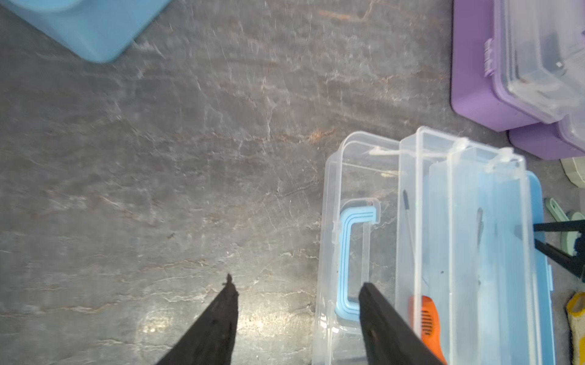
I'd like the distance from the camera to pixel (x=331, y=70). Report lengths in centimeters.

about 28.2 cm

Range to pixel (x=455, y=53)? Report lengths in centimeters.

about 36.1 cm

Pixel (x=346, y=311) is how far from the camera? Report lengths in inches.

about 9.9 in

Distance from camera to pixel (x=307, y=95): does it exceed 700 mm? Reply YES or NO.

NO

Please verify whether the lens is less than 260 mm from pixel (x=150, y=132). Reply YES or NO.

YES

